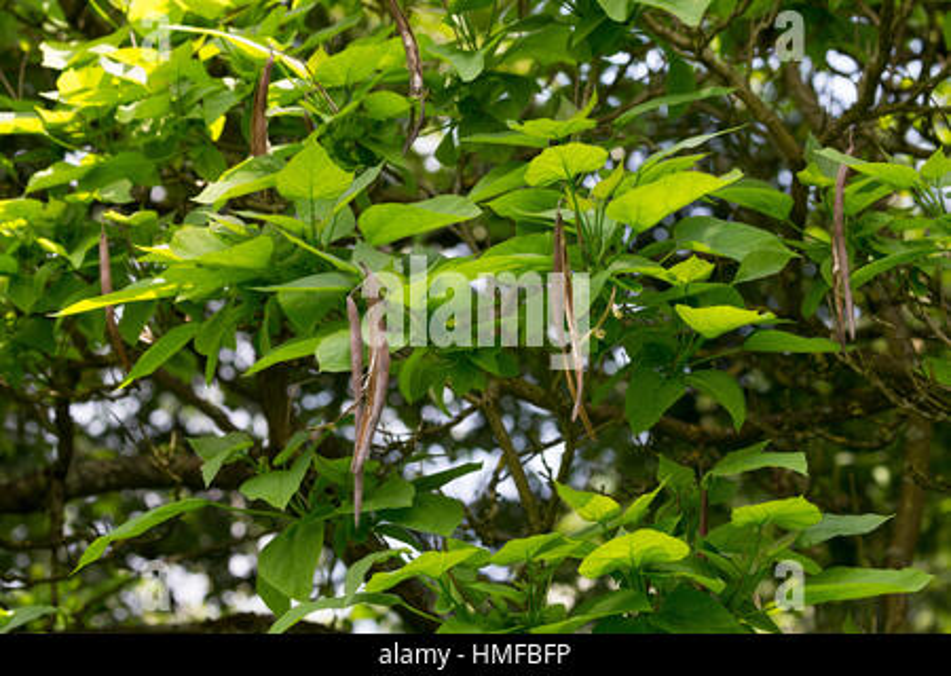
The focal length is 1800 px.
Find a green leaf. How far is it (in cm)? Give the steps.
Pixel: (664, 197)
Edges: (609, 216), (738, 172)
Size in pixels = sqrt((738 - 609)^2 + (216 - 172)^2) = 136 px
Actual size ≈ 17.7 cm
Distance = focal length * actual size / size in pixels = 1800 * 17.7 / 136 = 234.3 cm
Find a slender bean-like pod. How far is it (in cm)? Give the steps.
Pixel: (842, 263)
Edges: (844, 343), (850, 142)
Size in pixels = sqrt((850 - 844)^2 + (343 - 142)^2) = 201 px
Actual size ≈ 28.0 cm
Distance = focal length * actual size / size in pixels = 1800 * 28.0 / 201 = 250.7 cm
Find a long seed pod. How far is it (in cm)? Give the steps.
Pixel: (370, 391)
Edges: (358, 524), (375, 277)
Size in pixels = sqrt((375 - 358)^2 + (524 - 277)^2) = 248 px
Actual size ≈ 30.3 cm
Distance = focal length * actual size / size in pixels = 1800 * 30.3 / 248 = 219.9 cm
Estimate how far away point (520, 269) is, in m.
2.359
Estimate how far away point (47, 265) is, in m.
2.949
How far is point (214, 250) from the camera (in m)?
2.432
